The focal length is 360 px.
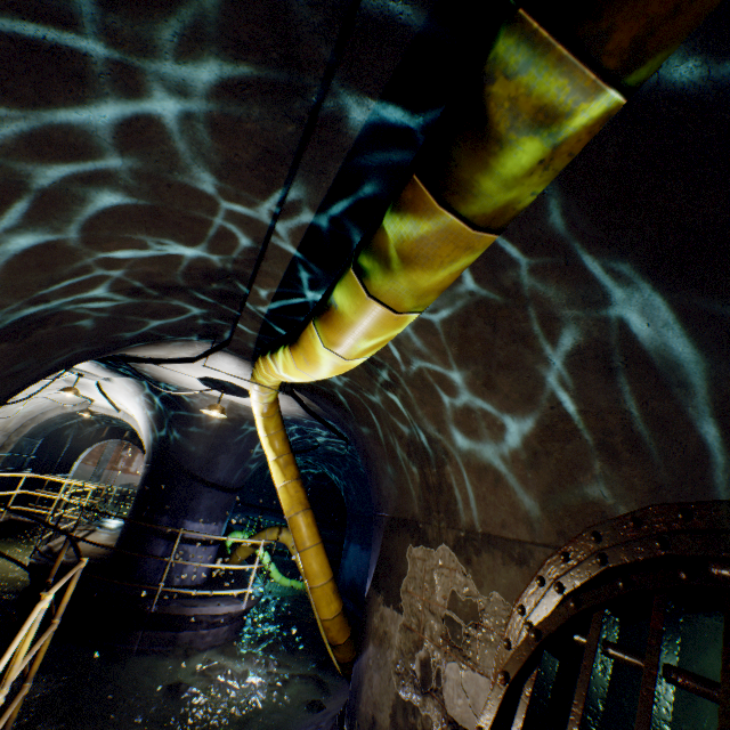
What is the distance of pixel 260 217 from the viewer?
2490mm

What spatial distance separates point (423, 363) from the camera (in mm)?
3365

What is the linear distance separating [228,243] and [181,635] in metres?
7.54

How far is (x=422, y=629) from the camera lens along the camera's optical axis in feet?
12.0

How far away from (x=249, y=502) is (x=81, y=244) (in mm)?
16121

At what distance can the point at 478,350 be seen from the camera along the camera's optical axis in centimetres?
282

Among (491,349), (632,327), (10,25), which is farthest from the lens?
(491,349)

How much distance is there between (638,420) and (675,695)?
2684mm

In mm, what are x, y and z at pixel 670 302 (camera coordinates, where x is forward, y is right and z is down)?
(1786, 1493, -304)

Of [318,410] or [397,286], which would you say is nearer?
[397,286]

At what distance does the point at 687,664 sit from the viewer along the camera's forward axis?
2.97 meters

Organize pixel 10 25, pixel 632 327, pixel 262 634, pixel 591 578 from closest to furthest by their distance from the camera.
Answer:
1. pixel 10 25
2. pixel 632 327
3. pixel 591 578
4. pixel 262 634

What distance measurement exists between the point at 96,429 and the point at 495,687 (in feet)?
71.9

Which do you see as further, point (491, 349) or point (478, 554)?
point (478, 554)

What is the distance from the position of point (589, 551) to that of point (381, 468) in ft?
9.32

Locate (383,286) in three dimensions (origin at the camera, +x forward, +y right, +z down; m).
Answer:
(1.50, 0.08, -0.32)

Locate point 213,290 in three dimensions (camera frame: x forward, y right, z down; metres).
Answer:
(3.46, -1.43, -0.71)

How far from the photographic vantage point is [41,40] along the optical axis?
131 centimetres

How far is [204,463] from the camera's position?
8.42 meters

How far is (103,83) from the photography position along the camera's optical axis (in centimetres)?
152

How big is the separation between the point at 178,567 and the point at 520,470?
809cm

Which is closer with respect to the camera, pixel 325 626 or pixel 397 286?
pixel 397 286

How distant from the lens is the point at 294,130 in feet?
6.12
